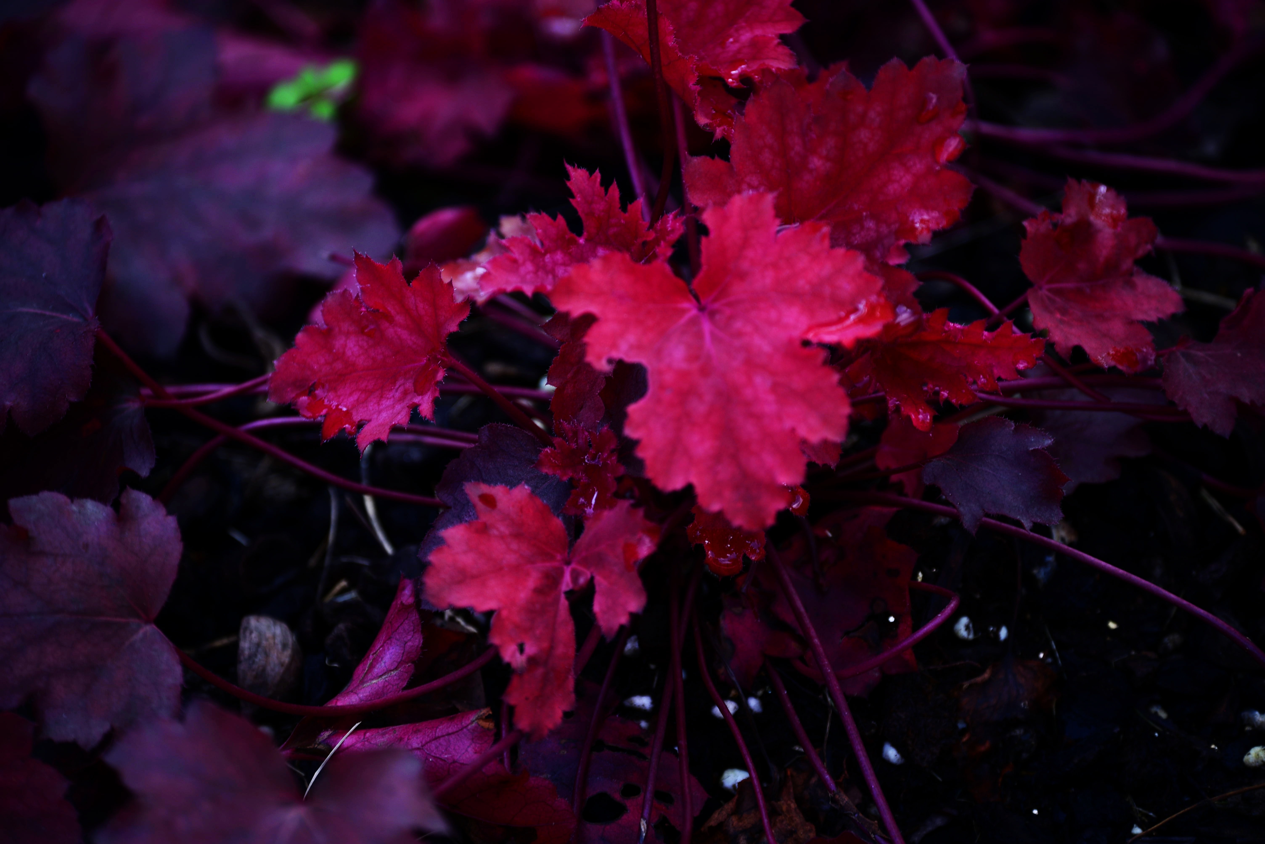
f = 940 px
1. What is the depth value of the dark purple leaf @ (195, 183)? I need it in centimeters. Leave out the unit.
20.5
2. Please tell me how long the dark purple leaf @ (195, 183) is. I need it in centimeters. Leave out the unit.
7.7
